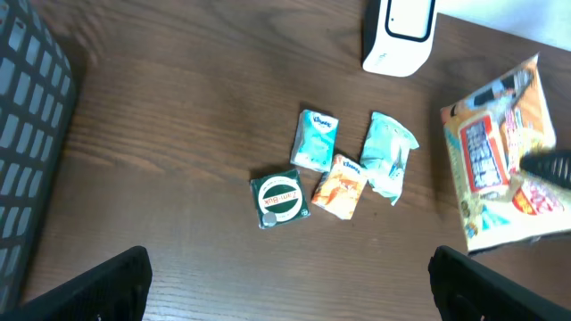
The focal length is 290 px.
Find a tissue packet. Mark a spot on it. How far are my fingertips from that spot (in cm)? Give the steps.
Where the fingertips would meet: at (285, 263), depth: about 9.5 cm
Tissue packet: at (389, 143), depth: about 39.9 cm
Forward = object depth - fingertip depth = 39.9 - 9.5 = 30.4 cm
Right of the fingertips: about 14.0 cm
Down from the fingertips: about -5.9 cm
Straight-line distance = sqrt(forward^2 + right^2 + down^2) = sqrt(30.4^2 + 14.0^2 + (-5.9)^2) = 34.0 cm
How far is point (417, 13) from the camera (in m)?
0.41
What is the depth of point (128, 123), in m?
0.36
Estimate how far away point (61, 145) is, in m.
0.34
